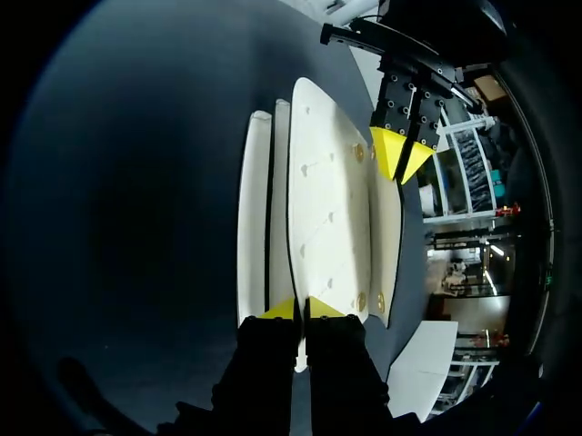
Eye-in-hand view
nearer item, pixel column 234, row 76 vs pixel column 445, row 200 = pixel column 234, row 76
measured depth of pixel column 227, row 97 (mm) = 136
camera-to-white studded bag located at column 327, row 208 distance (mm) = 134
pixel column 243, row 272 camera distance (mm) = 135
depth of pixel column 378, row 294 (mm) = 173
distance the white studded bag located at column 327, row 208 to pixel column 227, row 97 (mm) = 133
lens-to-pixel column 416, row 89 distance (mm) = 104
